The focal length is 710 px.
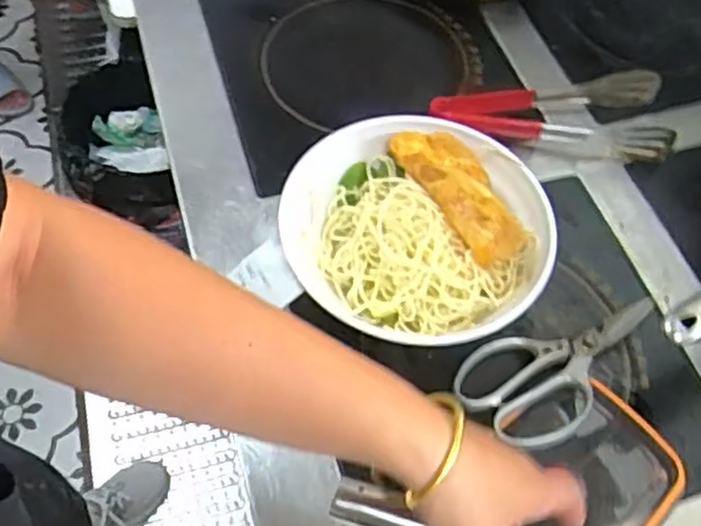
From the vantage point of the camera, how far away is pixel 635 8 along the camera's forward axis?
0.803 metres

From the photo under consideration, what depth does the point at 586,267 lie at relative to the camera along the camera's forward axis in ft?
2.039

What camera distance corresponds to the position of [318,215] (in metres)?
0.581

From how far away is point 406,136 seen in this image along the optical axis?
604 millimetres

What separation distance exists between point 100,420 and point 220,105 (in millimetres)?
796

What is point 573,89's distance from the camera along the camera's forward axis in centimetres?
69.9

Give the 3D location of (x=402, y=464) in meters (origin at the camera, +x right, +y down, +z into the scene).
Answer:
(0.025, 0.098, 0.343)

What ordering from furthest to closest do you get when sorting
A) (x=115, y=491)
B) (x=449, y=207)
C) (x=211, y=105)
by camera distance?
(x=115, y=491)
(x=211, y=105)
(x=449, y=207)

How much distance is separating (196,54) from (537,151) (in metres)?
0.366

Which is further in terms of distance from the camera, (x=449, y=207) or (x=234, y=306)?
(x=449, y=207)

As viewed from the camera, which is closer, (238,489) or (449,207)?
(449,207)

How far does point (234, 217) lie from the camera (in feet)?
2.131

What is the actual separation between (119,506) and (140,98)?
707mm

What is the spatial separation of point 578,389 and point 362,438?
268 mm

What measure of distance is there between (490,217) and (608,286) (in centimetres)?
15.2

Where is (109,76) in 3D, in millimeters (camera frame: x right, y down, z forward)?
(-435, -337, 1280)

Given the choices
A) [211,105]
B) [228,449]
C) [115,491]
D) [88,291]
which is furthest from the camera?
[228,449]

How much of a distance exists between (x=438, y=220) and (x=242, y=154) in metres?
0.237

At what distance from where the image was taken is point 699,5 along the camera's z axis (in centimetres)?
79.0

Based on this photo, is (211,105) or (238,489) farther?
(238,489)

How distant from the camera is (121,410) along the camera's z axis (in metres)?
1.300

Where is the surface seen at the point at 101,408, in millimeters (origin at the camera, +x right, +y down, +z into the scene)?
(-456, 266, 1299)

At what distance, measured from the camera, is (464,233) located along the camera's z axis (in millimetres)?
541
